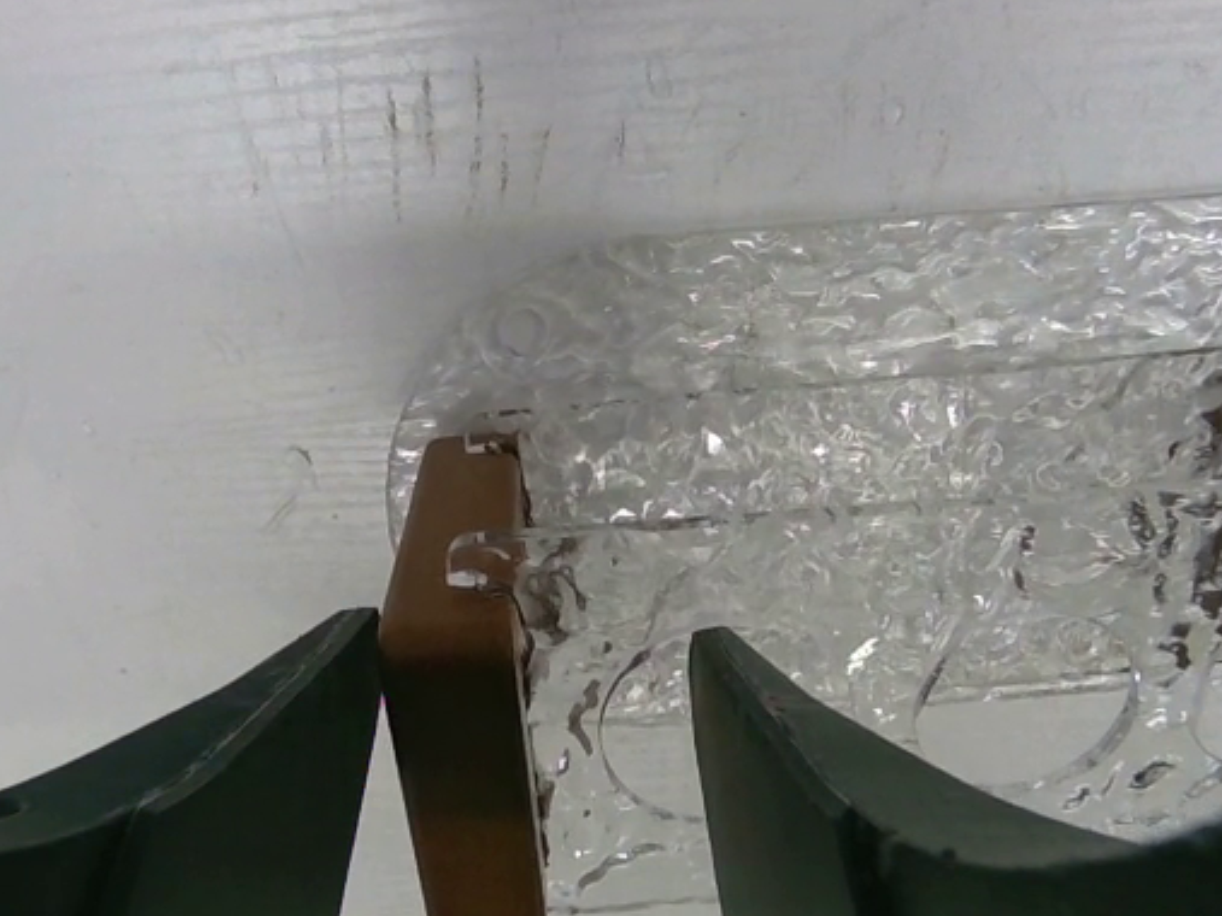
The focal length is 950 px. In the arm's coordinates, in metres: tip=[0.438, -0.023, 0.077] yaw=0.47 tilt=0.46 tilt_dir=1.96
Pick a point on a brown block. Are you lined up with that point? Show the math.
Brown block: pixel (461, 712)
Where the gripper would land: (531, 638)
Gap right in the picture ≈ -0.010 m
Gap up in the picture ≈ 0.001 m
Picture right, in the arm's axes = (cos(yaw), sin(yaw)) = (cos(0.47), sin(0.47)) = (0.892, 0.453)
Picture up, in the arm's axes = (-sin(yaw), cos(yaw)) = (-0.453, 0.892)
Move = gap right × picture right + gap up × picture up = -0.010 × (0.892, 0.453) + 0.001 × (-0.453, 0.892) = (-0.009, -0.004) m
Target = tip + move = (0.438, -0.023) + (-0.009, -0.004) = (0.429, -0.027) m
Distance to move = √((-0.009)² + (-0.004)²) = 0.010 m
Lined up (within 0.02 m)? 0.010 < 0.02, so yes
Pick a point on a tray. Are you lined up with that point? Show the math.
Tray: pixel (883, 398)
Where the gripper would land: (531, 638)
Gap right in the picture ≈ 0.073 m
Gap up in the picture ≈ 0.021 m
Picture right, in the arm's axes = (cos(yaw), sin(yaw)) = (cos(0.47), sin(0.47)) = (0.892, 0.453)
Picture up, in the arm's axes = (-sin(yaw), cos(yaw)) = (-0.453, 0.892)
Move = gap right × picture right + gap up × picture up = 0.073 × (0.892, 0.453) + 0.021 × (-0.453, 0.892) = (0.056, 0.052) m
Target = tip + move = (0.438, -0.023) + (0.056, 0.052) = (0.494, 0.029) m
Distance to move = √(0.056² + 0.052²) = 0.076 m
Lined up (within 0.02 m)? 0.076 ≥ 0.02, so no
